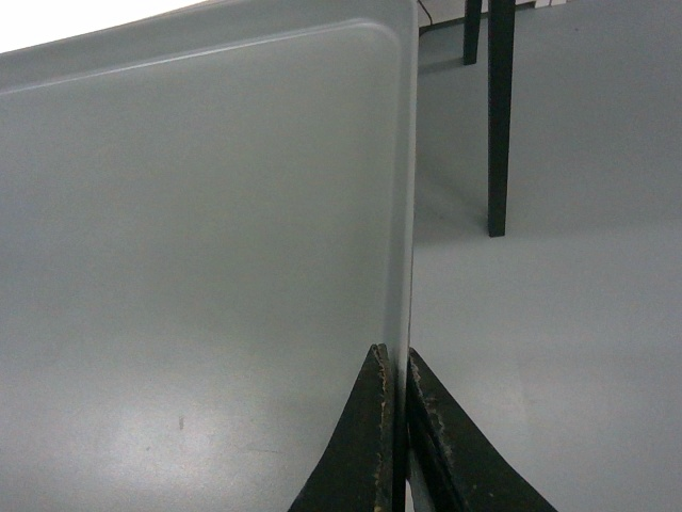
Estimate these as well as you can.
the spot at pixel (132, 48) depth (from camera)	8.1 inches.
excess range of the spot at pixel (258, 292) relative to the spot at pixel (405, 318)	1.2 inches.
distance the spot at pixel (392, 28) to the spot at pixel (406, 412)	5.9 inches.
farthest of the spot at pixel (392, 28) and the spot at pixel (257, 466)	The spot at pixel (392, 28).
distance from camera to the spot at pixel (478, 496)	2.4 inches.
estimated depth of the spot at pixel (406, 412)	3.4 inches.
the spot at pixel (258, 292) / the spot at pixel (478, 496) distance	3.4 inches.
